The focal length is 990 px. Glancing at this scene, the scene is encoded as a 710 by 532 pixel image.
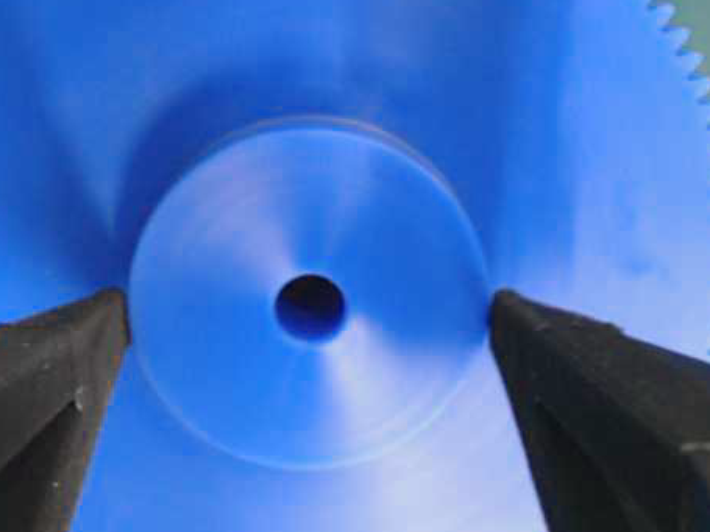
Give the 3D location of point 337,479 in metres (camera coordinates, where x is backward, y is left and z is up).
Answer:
(-0.189, 0.003, -0.041)

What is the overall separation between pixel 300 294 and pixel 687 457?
3.71 inches

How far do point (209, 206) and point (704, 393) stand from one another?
0.270 feet

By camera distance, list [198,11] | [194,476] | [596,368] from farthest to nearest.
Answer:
[194,476], [198,11], [596,368]

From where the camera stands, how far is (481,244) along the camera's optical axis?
0.575 feet

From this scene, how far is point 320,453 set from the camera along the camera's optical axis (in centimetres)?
17.4

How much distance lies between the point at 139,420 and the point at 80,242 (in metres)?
0.035

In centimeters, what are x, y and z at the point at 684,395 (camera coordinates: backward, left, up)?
(-11.1, -3.7, -1.4)

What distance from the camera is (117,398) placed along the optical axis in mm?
181

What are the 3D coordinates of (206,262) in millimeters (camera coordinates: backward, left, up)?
(-162, 24, 1)

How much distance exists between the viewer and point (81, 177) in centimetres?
16.7

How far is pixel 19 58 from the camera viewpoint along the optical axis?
16.1cm

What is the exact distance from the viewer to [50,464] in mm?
136

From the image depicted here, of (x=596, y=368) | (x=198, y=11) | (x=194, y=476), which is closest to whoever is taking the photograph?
(x=596, y=368)

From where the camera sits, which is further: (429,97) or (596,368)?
(429,97)

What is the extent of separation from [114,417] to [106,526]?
0.024 metres

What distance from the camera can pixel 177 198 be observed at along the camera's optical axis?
159mm

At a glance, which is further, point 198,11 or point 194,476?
point 194,476

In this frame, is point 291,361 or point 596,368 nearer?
point 596,368

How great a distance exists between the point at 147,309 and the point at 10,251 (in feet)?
0.092

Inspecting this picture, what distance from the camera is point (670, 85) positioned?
17.0 centimetres

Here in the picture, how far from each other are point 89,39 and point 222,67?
2.2 cm

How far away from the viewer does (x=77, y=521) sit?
0.190 meters
